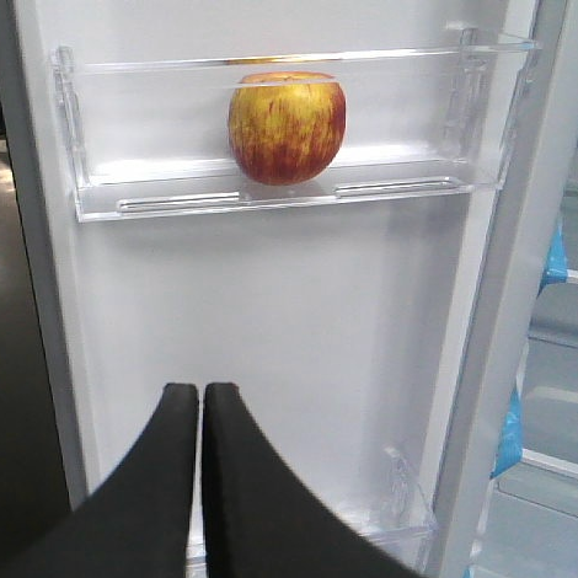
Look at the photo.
1. The apple — how wide is it in reality?
~7.1 cm
2. What's the depth to the apple?
~35.0 cm
